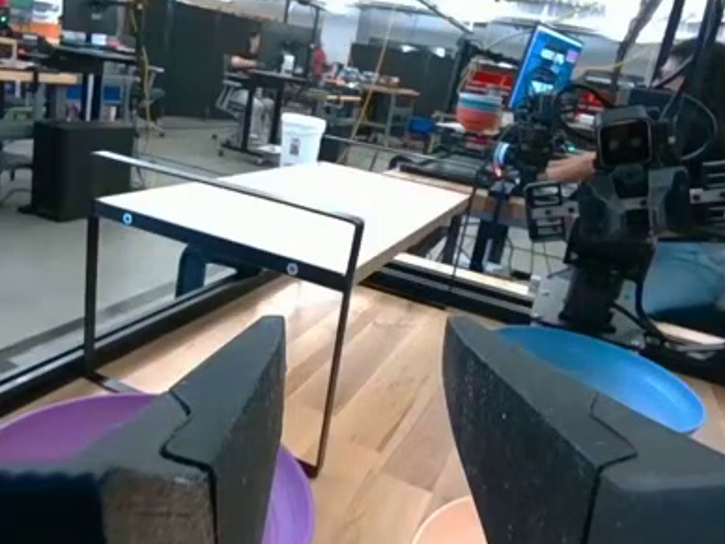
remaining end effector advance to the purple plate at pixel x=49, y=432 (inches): 8.4
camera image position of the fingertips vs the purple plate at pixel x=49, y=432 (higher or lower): higher
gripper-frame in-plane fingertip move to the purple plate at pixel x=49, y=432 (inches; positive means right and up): (-7.0, -7.3)
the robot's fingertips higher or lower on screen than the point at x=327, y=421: higher
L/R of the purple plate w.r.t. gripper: left
